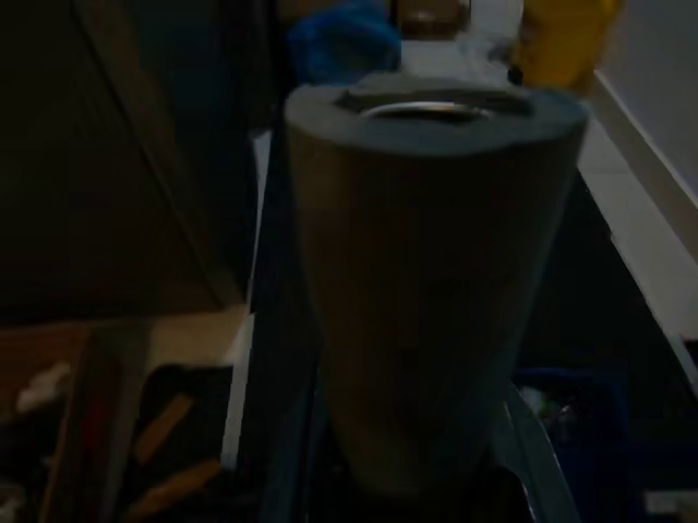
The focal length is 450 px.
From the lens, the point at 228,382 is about 94.4cm away.
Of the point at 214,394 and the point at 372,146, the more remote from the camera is the point at 214,394.
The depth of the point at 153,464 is 85.5cm.
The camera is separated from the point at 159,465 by 85.3cm.
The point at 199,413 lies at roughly 90.6cm from the camera.
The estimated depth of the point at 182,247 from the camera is 85.5cm.
